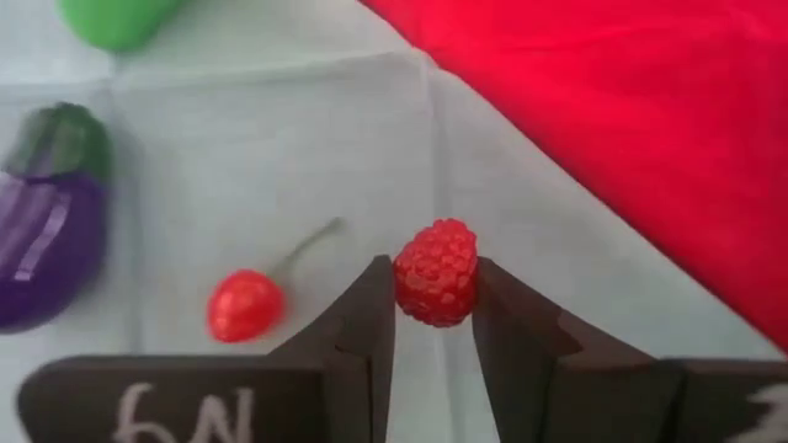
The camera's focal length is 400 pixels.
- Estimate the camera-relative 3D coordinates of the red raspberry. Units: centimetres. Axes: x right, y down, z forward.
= 1.0, 1.3, 9.8
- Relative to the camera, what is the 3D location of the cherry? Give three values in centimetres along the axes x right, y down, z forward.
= -4.7, 2.7, 12.5
